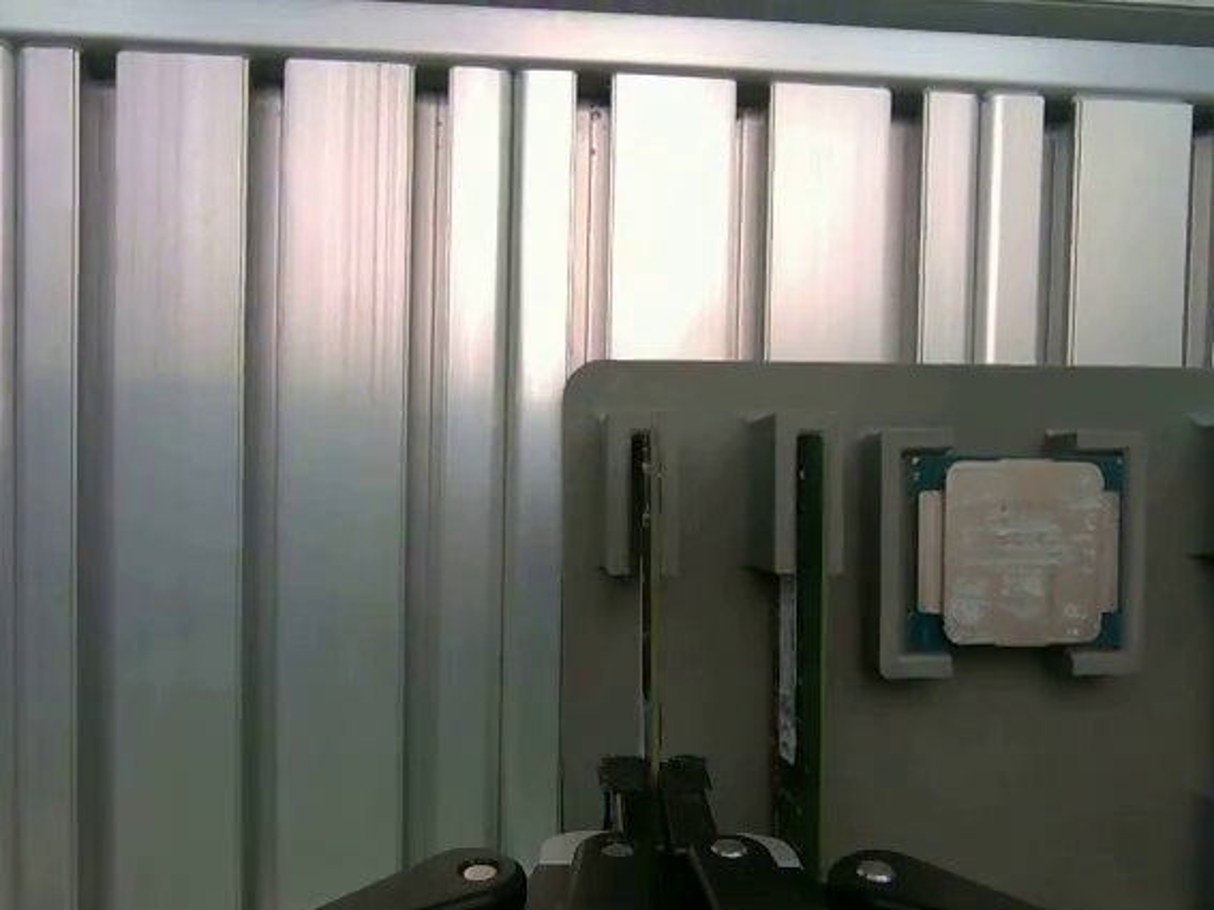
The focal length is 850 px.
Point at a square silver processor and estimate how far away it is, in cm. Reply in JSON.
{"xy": [1018, 553], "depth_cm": 19.5}
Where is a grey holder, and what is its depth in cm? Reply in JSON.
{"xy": [985, 795], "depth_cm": 20.9}
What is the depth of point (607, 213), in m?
0.211
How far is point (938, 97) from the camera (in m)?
0.213
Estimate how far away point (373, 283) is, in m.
0.207
